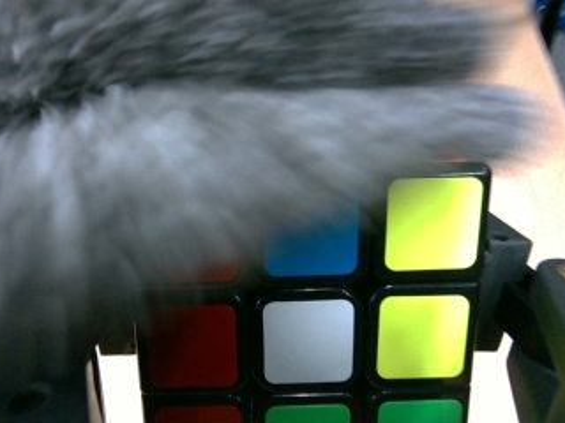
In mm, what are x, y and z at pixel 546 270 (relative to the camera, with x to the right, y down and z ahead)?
(49, 11, 74)

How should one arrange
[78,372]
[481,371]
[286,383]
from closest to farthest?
1. [78,372]
2. [286,383]
3. [481,371]

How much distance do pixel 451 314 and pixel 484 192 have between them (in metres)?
0.024

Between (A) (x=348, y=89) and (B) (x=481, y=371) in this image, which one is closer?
(A) (x=348, y=89)

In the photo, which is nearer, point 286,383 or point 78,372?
point 78,372

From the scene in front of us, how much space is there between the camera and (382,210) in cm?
7.2

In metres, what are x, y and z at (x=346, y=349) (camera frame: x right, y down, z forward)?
(0.012, 0.027, 0.075)

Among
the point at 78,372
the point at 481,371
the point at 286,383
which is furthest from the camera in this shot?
the point at 481,371

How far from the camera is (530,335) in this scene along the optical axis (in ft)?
0.239

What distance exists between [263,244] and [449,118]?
4.2 centimetres

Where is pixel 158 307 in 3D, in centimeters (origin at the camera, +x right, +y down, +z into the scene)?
(-2.4, 1.8, 7.1)

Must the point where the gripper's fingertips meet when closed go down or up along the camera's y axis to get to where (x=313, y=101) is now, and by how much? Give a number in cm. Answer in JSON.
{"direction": "up", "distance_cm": 2.3}

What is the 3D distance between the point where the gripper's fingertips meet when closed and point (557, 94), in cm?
18.9

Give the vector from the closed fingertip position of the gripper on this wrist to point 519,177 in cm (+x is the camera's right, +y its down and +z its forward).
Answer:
(11.2, -1.9, 8.1)

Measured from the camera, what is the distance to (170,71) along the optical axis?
0.074 metres

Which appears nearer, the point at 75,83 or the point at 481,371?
the point at 75,83

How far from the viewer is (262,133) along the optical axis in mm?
71

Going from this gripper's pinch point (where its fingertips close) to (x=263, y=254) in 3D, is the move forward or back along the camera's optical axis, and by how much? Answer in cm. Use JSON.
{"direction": "back", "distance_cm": 4.1}

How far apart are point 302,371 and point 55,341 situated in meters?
0.045

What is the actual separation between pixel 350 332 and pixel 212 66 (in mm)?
59

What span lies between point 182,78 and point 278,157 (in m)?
0.025

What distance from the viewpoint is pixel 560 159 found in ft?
0.638

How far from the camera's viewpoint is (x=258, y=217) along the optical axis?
71 millimetres

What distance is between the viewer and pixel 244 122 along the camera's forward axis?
0.233ft

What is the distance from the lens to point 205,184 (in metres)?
0.070

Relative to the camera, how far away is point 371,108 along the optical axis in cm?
7.4
